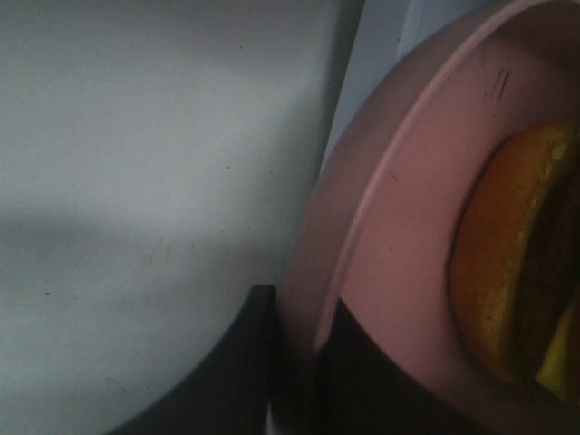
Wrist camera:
> Which has the larger distance to the camera, the surface at (179, 323) or the surface at (341, 79)? Reply in plain English.
I think the surface at (341, 79).
> Which is nearer in depth, the surface at (210, 409) or the surface at (384, 314)? Reply in plain English.
That would be the surface at (210, 409).
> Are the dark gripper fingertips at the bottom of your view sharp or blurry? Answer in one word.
Blurry
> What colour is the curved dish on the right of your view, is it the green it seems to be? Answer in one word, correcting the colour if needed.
Pink
> What depth does the camera see the plate at (399, 272) at? No need to be exact. Reply in plain English.
That's 0.15 metres.
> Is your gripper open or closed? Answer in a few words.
Nearly closed, around a rim
